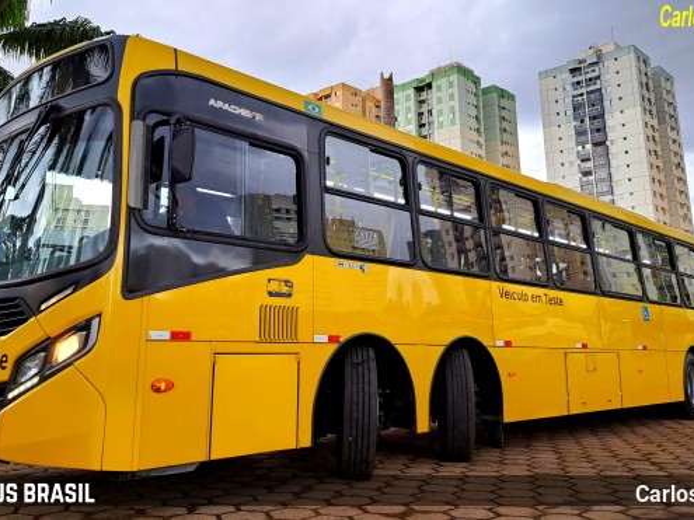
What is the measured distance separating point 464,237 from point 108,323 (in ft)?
12.6

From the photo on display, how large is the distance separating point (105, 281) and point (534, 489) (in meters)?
3.63

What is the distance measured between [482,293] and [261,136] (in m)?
2.96

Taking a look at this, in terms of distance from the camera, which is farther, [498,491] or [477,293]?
[477,293]

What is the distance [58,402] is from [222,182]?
5.80 ft

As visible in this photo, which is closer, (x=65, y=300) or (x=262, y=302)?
(x=65, y=300)

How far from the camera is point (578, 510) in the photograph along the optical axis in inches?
164

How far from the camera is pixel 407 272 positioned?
5.43m

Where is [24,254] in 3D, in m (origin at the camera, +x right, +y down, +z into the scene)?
(-2.03, -0.04, 3.72)

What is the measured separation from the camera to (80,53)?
417cm

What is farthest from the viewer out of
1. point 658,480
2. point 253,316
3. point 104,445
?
point 658,480

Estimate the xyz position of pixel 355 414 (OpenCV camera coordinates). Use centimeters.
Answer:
(7, 121, 471)

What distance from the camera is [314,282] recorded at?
182 inches

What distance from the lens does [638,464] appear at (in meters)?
6.00

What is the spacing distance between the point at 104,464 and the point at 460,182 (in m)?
4.49

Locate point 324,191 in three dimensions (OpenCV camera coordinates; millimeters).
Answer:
(-184, -561, 4876)

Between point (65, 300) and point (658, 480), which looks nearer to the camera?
point (65, 300)

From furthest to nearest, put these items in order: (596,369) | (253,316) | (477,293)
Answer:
(596,369), (477,293), (253,316)

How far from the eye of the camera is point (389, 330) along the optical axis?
16.8 ft

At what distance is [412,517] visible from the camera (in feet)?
12.8

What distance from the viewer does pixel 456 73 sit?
246ft

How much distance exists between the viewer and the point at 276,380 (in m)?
4.21

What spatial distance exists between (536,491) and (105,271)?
3.63 metres
